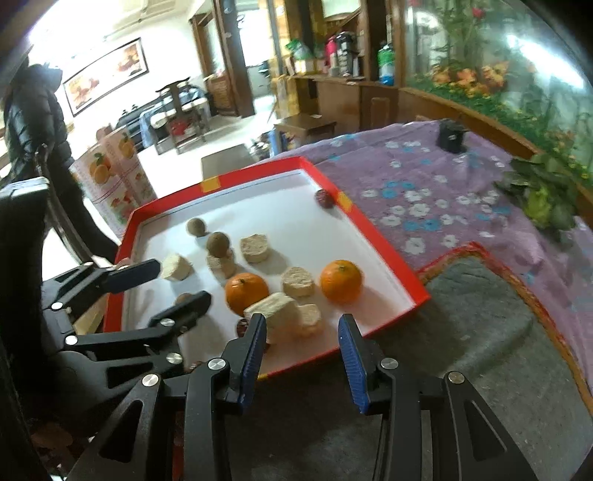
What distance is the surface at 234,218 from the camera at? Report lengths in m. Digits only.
0.265

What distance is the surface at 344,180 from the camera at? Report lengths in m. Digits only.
0.307

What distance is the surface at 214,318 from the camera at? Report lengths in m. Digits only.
0.179

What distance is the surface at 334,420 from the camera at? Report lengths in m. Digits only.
0.127

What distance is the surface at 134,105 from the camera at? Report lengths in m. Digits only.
2.764

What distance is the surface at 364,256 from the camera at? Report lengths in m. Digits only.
0.212

